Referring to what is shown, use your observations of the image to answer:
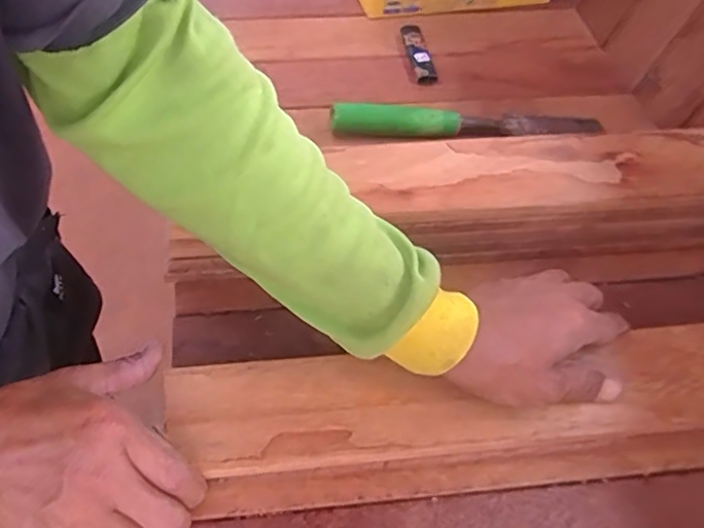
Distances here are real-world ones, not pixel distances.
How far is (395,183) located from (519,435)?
174mm

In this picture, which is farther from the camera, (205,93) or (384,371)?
(384,371)

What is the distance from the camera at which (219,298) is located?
411 millimetres

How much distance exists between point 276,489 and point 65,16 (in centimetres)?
26.2

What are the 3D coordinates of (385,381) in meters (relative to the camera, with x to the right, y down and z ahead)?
(0.018, 0.071, 0.370)

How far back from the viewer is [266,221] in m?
0.29

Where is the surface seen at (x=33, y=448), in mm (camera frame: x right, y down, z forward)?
(-153, 89, 275)

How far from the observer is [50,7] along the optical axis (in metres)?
0.23

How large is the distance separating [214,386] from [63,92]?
18.1 cm

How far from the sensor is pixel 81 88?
254 millimetres

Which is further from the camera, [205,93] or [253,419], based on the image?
[253,419]

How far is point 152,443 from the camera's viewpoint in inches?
11.58

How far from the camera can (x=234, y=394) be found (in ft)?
1.14

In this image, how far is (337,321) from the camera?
0.33m

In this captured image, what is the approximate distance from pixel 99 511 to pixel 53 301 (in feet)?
0.82

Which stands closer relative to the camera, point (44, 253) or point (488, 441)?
point (488, 441)

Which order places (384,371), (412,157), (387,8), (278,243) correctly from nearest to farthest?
(278,243), (384,371), (412,157), (387,8)

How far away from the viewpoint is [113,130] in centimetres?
26.0

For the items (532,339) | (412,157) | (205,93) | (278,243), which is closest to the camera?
(205,93)

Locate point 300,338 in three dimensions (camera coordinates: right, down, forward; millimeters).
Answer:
(-36, 50, 403)

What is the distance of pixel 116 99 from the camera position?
0.833ft

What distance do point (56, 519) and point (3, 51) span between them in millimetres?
213

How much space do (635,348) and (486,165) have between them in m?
0.15
